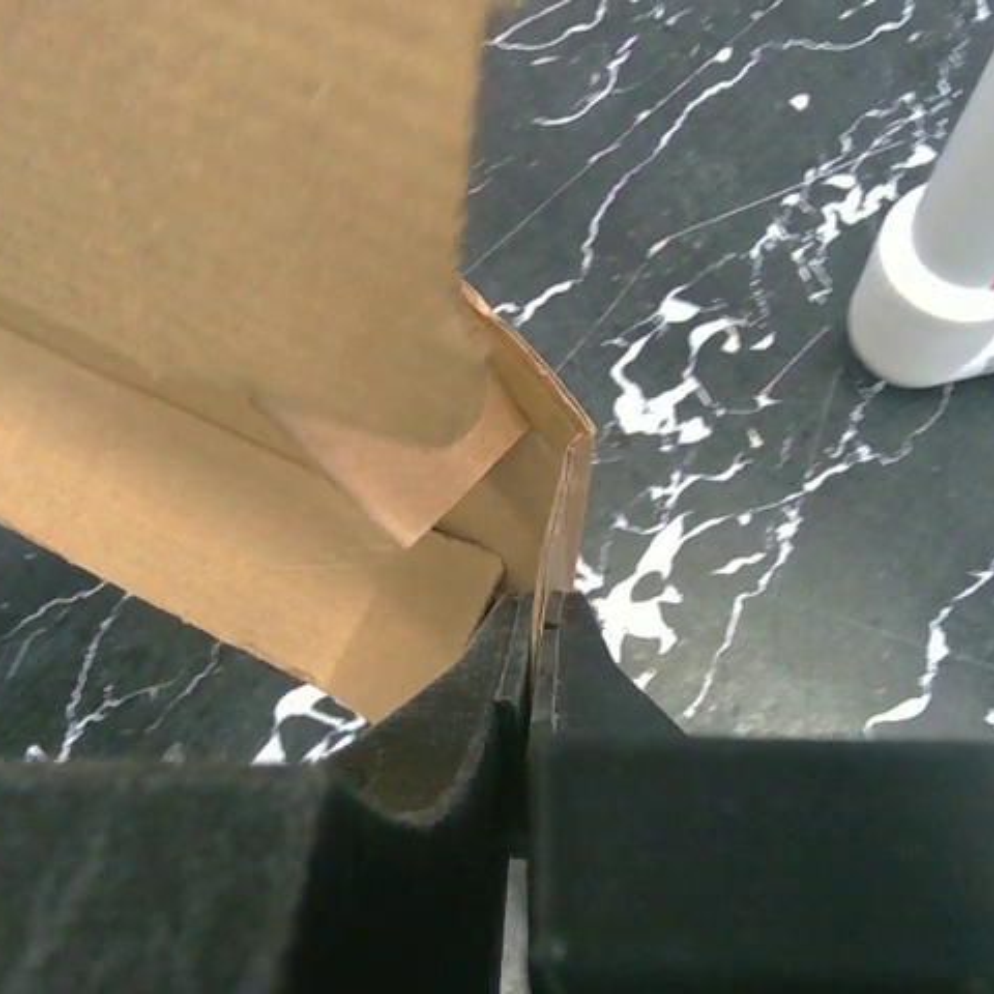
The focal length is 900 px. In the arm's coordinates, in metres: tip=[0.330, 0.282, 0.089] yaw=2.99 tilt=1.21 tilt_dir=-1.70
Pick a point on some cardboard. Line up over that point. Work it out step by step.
Cardboard: at (295, 373)
Spot straight below the gripper: (568, 674)
Offset right in the image ≈ -0.019 m
Offset up in the image ≈ 0.013 m
Image right, in the arm's axes = (cos(yaw), sin(yaw)) = (cos(2.99), sin(2.99)) = (-0.989, 0.151)
Image up, in the arm's axes = (-sin(yaw), cos(yaw)) = (-0.151, -0.989)
Move = offset right × image right + offset up × image up = -0.019 × (-0.989, 0.151) + 0.013 × (-0.151, -0.989) = (0.017, -0.016) m
New position = tip + move = (0.330, 0.282) + (0.017, -0.016) = (0.347, 0.266) m
Distance to move = √(0.017² + (-0.016)²) = 0.023 m
Lined up already (within 0.02 m)? 0.023 ≥ 0.02, so no
